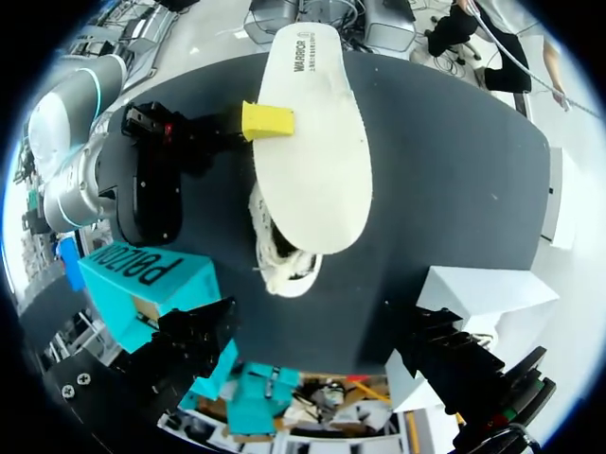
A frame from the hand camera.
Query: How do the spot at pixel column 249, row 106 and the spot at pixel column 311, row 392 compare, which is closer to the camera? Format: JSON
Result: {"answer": "spot at pixel column 249, row 106"}
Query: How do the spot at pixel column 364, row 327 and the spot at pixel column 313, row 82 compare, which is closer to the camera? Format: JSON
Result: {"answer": "spot at pixel column 313, row 82"}
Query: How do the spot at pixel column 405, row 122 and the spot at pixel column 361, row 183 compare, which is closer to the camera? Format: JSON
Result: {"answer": "spot at pixel column 361, row 183"}
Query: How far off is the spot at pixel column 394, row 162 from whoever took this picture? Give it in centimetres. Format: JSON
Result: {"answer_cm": 26.0}
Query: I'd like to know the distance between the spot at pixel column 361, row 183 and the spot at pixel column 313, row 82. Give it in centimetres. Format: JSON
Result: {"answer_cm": 9.2}
